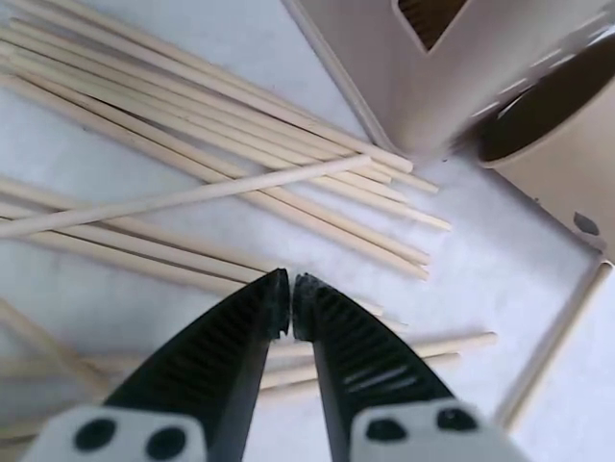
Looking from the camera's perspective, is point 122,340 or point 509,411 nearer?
point 122,340

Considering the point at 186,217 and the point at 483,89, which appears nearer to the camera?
the point at 483,89

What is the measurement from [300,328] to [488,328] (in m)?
0.101

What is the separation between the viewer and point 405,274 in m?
0.190

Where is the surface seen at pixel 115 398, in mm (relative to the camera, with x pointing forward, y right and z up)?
(83, -38, -32)

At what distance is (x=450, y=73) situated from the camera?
0.484ft

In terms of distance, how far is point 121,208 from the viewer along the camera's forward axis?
0.169 meters

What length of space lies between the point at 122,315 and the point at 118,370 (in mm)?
19

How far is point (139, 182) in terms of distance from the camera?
6.90 inches

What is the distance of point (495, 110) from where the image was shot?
0.606ft

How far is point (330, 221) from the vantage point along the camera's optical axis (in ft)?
0.614

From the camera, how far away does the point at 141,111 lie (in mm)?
179

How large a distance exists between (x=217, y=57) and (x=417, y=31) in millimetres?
93

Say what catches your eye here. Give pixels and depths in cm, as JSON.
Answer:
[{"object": "chopsticks", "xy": [221, 125], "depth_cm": 18.6}, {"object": "basket wall", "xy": [452, 67], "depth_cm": 14.5}]

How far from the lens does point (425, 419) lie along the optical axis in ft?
0.253

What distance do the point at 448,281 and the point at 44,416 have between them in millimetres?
163

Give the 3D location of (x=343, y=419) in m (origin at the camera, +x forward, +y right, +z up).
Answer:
(0.080, 0.005, -0.035)

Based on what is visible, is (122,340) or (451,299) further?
(451,299)
